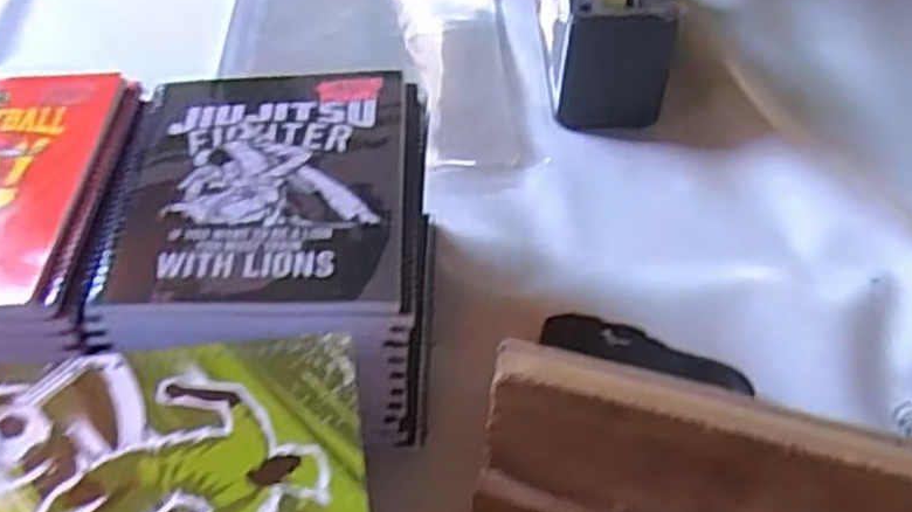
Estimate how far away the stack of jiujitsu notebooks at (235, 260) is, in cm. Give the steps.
Endpoints: (378, 72), (380, 445)
Physical size ~ 21.8 cm
Apparent size = sqrt((380 - 378)**2 + (445 - 72)**2) = 373 px
Focal length ~ 870 px
Depth = focal length * physical size / apparent size = 870 * 21.8 / 373 = 50.8 cm
